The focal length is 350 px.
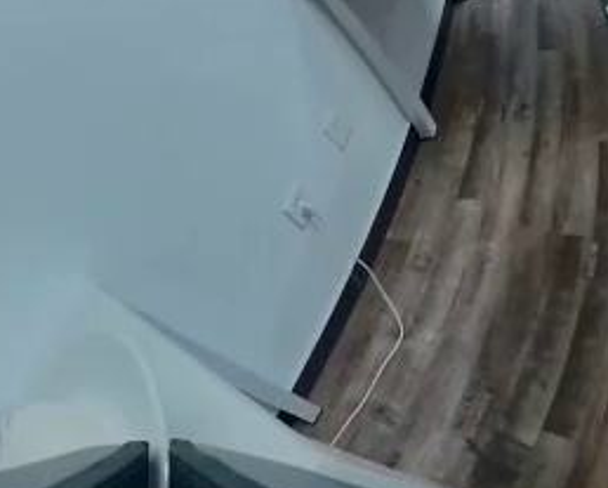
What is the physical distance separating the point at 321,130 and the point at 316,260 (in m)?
0.35

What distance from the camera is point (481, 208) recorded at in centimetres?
107.9

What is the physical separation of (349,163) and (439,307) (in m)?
0.46

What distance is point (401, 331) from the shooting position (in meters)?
0.99

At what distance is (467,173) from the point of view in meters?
1.17

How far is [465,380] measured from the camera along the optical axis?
833 mm

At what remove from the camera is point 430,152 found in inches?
50.87

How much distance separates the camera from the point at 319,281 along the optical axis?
1.02 m

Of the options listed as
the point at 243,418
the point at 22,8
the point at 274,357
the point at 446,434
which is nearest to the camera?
the point at 243,418

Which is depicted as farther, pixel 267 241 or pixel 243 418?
pixel 267 241

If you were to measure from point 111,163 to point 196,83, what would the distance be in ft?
0.88

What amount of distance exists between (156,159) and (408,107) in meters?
0.92

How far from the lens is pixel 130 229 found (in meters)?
0.64

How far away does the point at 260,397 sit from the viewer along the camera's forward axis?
0.82 m

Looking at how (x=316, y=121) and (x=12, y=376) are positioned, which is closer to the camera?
(x=12, y=376)

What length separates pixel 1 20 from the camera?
42.8cm

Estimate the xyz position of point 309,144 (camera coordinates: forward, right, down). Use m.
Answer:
(0.964, 0.023, -0.260)

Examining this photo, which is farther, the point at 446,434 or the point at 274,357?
the point at 274,357

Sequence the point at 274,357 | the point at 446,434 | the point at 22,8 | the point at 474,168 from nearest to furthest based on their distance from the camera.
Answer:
the point at 22,8 < the point at 446,434 < the point at 274,357 < the point at 474,168

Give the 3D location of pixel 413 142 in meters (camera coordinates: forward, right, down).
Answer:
(1.312, 0.396, -0.351)

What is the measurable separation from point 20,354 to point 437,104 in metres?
1.53

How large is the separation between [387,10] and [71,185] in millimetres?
1220

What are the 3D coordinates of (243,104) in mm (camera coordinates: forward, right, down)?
(812, -126, -327)
